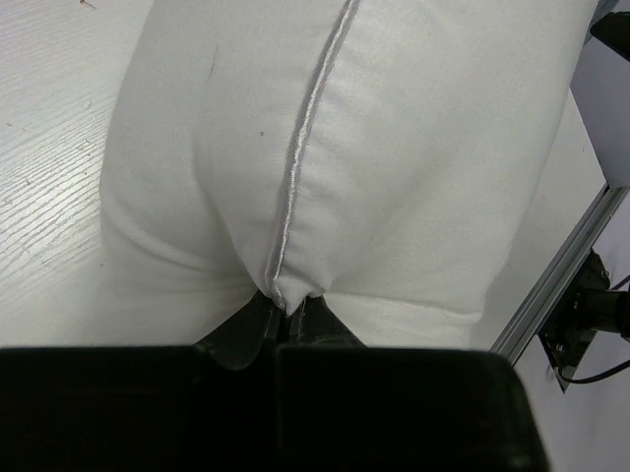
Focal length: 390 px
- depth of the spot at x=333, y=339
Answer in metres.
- Estimated at 0.083m.
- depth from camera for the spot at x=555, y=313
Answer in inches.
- 22.3in or so.
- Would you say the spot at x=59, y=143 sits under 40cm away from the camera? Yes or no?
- yes
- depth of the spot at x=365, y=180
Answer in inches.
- Maybe 7.2in.
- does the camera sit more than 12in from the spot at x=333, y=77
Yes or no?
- no
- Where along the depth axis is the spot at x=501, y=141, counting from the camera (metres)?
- The depth is 0.207m.
